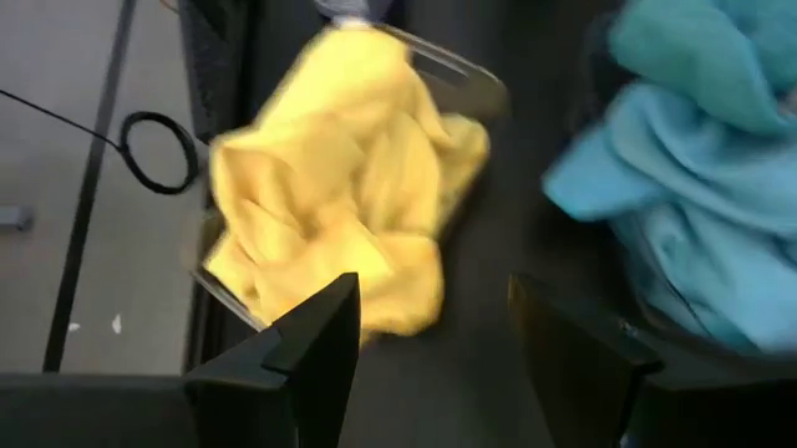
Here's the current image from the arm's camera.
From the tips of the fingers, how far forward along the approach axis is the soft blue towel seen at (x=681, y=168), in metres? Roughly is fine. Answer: 0.15 metres
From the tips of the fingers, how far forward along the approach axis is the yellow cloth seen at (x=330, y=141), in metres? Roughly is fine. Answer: 0.16 metres
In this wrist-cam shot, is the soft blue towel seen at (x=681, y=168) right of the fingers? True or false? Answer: True
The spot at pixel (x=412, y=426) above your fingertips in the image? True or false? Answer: False
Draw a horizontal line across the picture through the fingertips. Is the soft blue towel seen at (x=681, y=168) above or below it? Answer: Above
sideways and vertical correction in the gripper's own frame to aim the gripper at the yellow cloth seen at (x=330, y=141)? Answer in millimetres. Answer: Left 55 millimetres and up 21 millimetres
